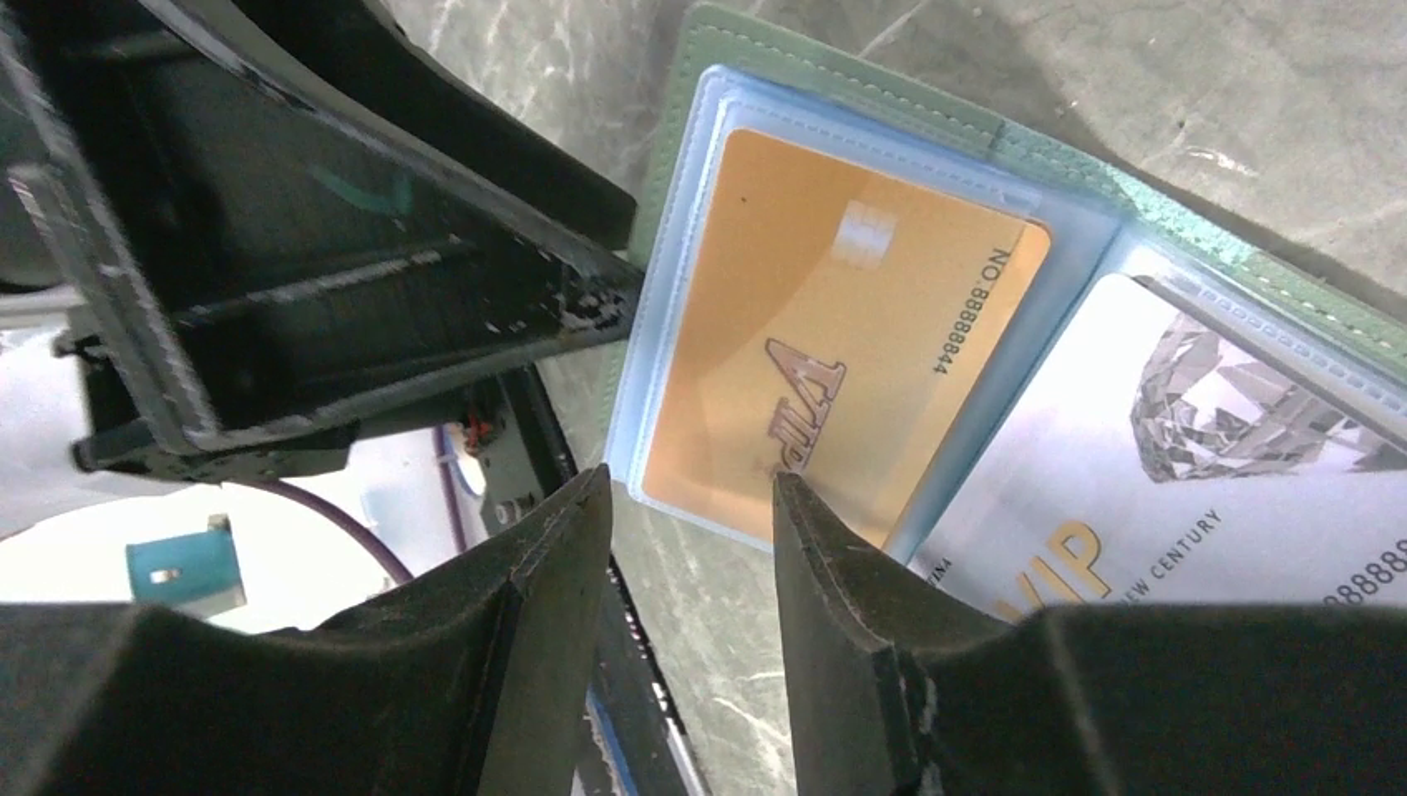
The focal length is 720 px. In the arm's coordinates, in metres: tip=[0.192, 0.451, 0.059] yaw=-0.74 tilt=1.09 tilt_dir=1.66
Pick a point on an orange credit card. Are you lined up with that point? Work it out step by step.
Orange credit card: at (838, 357)
Spot straight below the gripper: (688, 485)
Gap right in the picture ~ 0.030 m
Gap up in the picture ~ 0.030 m
Picture right, in the arm's axes = (cos(yaw), sin(yaw)) = (cos(-0.74), sin(-0.74)) = (0.738, -0.674)
Picture up, in the arm's axes = (-sin(yaw), cos(yaw)) = (0.674, 0.738)
Move = gap right * picture right + gap up * picture up = 0.030 * (0.738, -0.674) + 0.030 * (0.674, 0.738) = (0.042, 0.002) m
New position = tip + move = (0.192, 0.451) + (0.042, 0.002) = (0.234, 0.453) m
Distance to move = sqrt(0.042**2 + 0.002**2) = 0.042 m
Lined up (within 0.02 m)? 0.042 >= 0.02, so no
